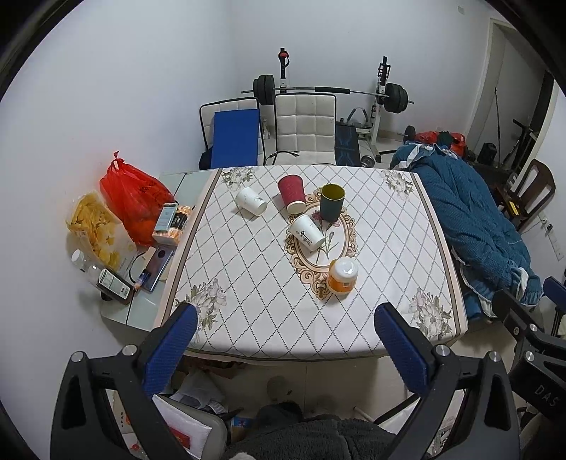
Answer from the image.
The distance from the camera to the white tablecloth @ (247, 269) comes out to 60 cm.
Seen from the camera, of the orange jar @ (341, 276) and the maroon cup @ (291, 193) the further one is the maroon cup.
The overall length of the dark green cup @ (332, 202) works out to 12 cm.
